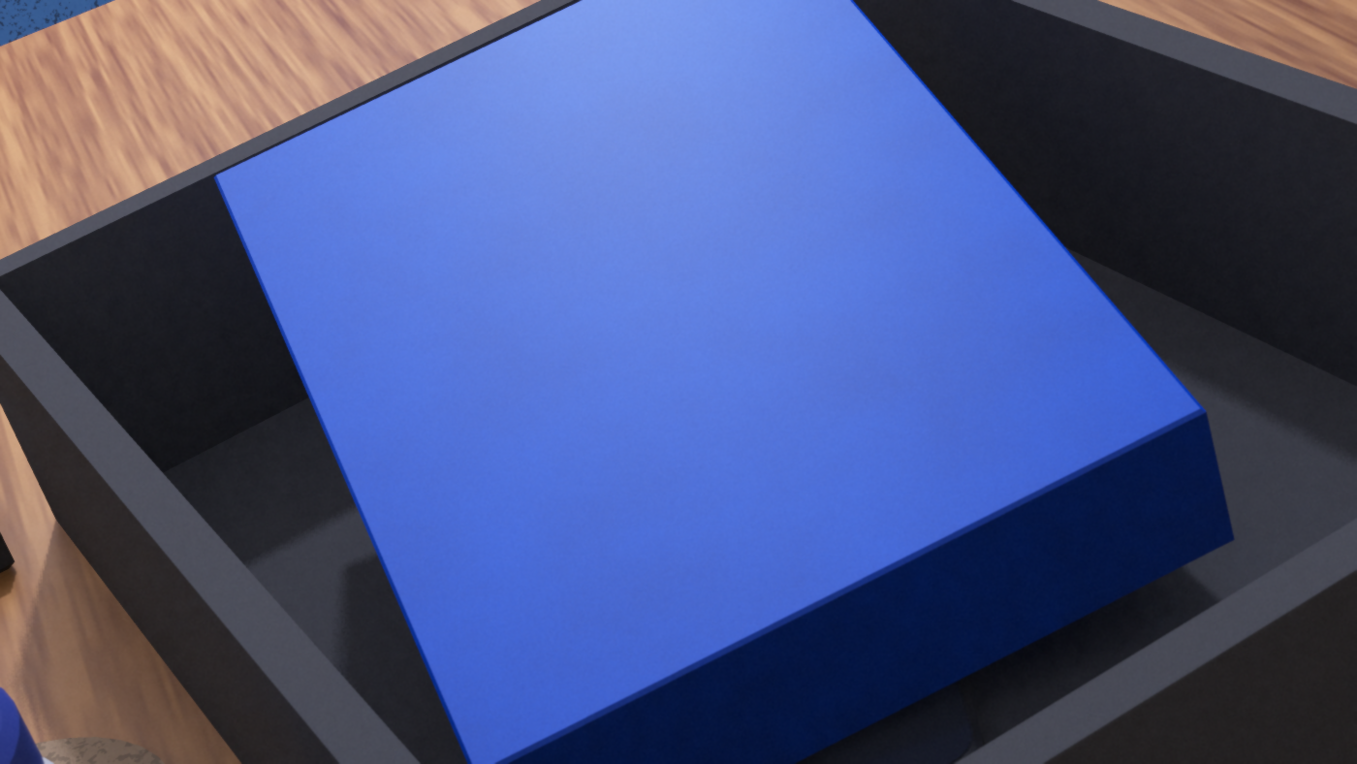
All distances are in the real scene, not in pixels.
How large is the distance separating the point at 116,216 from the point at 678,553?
24.7cm

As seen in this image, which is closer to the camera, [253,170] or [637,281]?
[637,281]

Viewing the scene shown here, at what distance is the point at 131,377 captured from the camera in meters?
0.726

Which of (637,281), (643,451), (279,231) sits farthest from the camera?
(279,231)

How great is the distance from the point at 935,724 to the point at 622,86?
0.613 feet

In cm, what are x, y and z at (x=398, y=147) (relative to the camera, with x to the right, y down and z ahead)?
(-6.7, -5.6, 65.3)

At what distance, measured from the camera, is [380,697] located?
615 mm

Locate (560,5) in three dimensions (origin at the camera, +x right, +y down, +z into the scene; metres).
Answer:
(-0.033, -0.105, 0.751)

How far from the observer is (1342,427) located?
1.961 feet

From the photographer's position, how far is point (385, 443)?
57.7 centimetres

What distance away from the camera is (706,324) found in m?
0.575

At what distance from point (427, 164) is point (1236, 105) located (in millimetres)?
189

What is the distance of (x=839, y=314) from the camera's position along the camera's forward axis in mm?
565

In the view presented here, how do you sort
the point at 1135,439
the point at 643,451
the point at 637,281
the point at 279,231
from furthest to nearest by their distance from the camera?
1. the point at 279,231
2. the point at 637,281
3. the point at 643,451
4. the point at 1135,439

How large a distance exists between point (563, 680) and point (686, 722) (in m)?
0.025

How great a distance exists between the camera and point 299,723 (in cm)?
49.1

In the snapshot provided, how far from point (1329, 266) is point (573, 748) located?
20.8 centimetres

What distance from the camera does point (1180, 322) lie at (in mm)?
655

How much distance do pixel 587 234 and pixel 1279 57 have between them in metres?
0.256

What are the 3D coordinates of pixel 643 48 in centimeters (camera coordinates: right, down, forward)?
(-0.9, -8.0, 65.3)

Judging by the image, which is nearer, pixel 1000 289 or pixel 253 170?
pixel 1000 289

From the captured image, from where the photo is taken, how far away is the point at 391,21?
1000 millimetres

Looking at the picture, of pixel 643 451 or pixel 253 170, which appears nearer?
pixel 643 451
